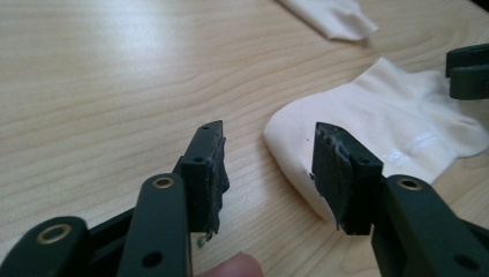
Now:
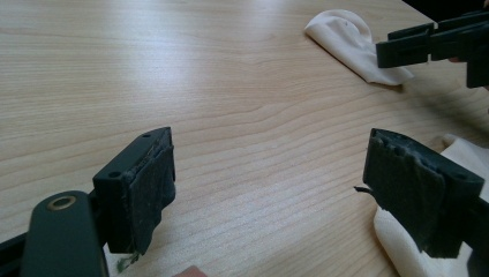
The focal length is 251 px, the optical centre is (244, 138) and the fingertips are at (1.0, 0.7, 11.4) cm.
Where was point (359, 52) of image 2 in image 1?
[320, 5]
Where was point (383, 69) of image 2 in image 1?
[346, 23]
